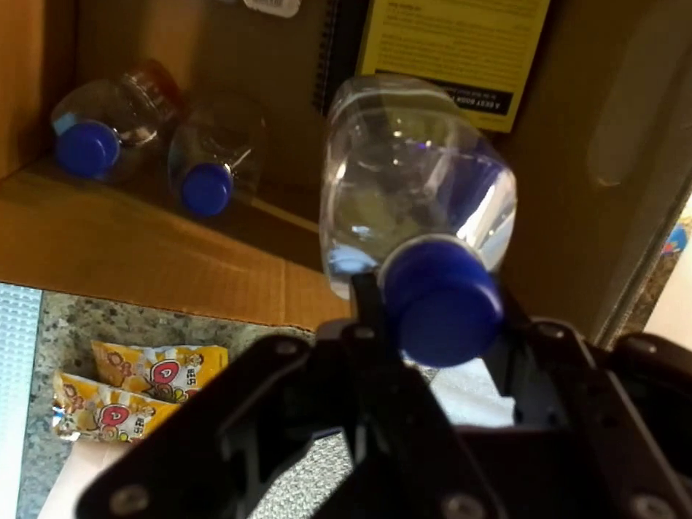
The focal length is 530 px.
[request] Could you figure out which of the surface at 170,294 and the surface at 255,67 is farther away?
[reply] The surface at 255,67 lies farther out.
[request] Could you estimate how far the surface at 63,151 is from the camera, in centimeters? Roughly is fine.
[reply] 30 centimetres from the camera.
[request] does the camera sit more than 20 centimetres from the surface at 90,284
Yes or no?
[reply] Yes
